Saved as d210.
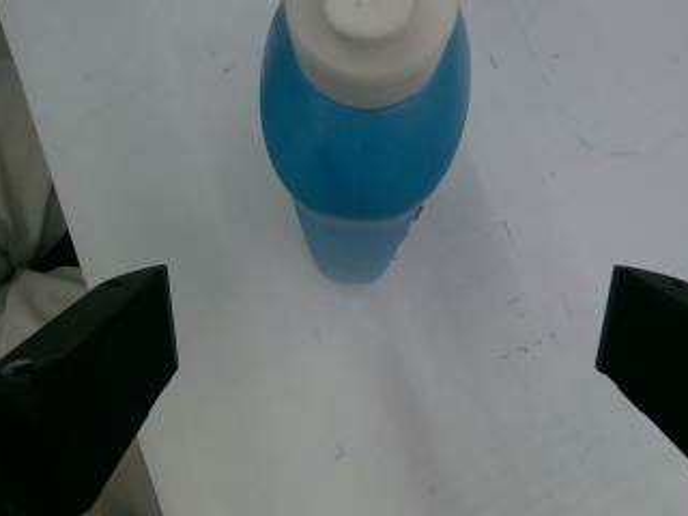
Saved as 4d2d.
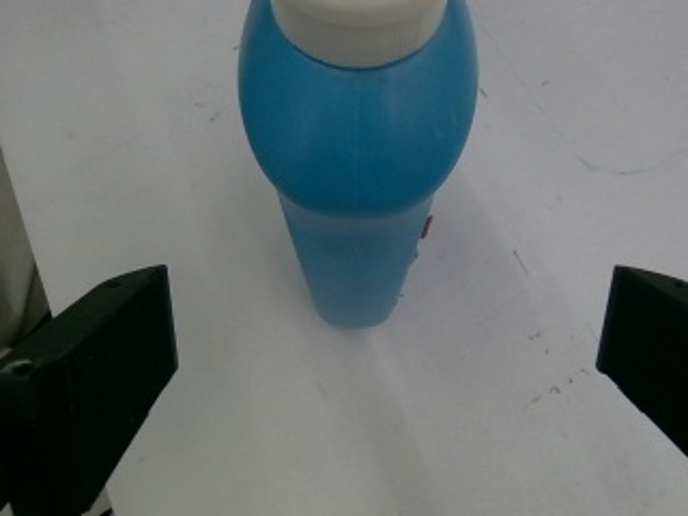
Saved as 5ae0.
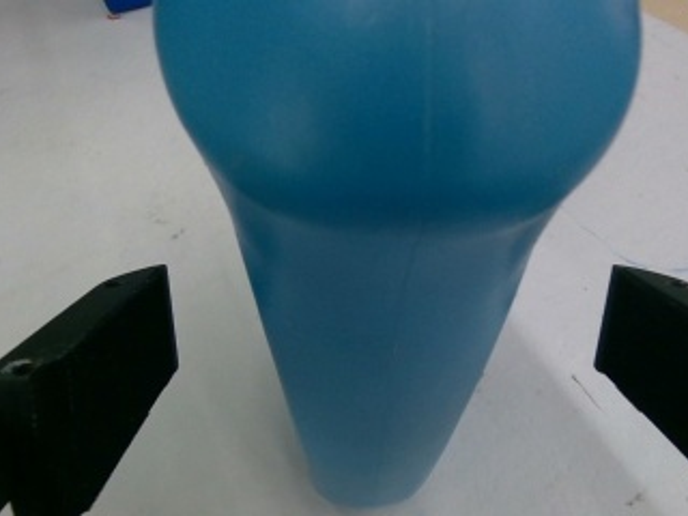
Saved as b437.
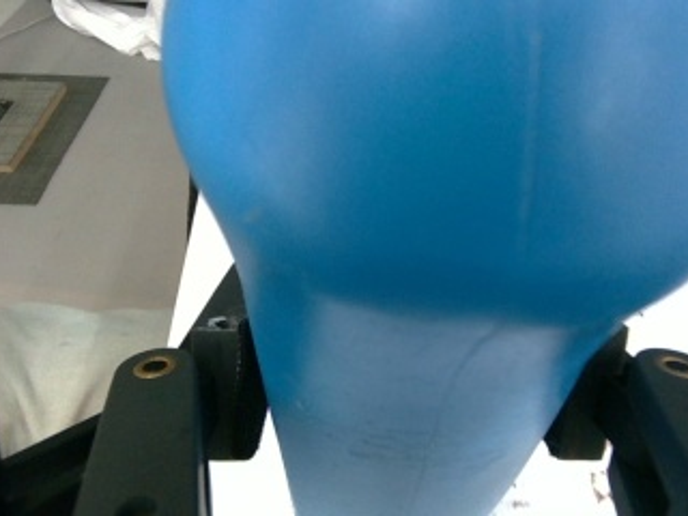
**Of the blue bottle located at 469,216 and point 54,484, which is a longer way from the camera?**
point 54,484

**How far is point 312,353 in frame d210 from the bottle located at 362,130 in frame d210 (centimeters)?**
about 18.3 cm

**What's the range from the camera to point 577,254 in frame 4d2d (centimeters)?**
about 25.3 cm

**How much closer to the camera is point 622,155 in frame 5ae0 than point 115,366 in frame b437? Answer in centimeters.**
14.0 cm

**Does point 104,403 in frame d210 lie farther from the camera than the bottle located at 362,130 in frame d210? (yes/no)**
no

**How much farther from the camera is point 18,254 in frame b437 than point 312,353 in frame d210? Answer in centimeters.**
94.5 cm

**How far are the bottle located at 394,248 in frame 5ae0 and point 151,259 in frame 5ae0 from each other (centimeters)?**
about 20.6 cm

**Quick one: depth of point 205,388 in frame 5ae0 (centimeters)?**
about 18.8 cm

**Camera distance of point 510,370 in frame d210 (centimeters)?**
about 26.2 cm

